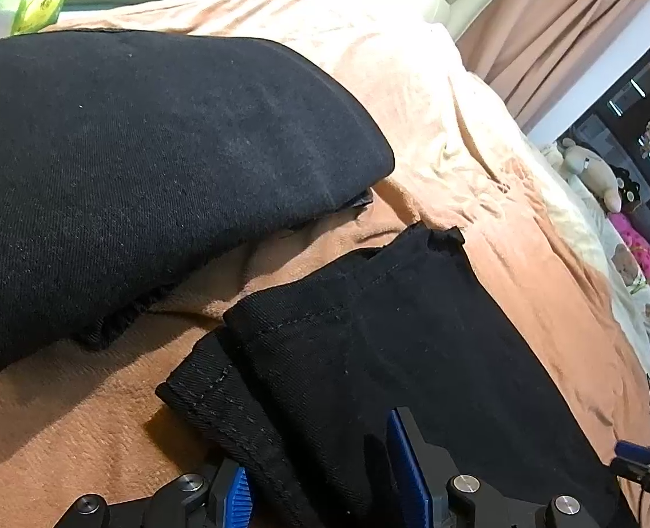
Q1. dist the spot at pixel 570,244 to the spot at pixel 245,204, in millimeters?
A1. About 923 mm

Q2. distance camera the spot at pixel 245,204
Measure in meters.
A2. About 0.126 m

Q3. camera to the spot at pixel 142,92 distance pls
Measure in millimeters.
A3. About 134 mm

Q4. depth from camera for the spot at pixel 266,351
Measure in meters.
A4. About 0.106 m

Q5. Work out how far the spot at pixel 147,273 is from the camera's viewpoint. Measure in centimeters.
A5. About 8.9 cm

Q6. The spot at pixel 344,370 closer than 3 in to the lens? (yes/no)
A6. No

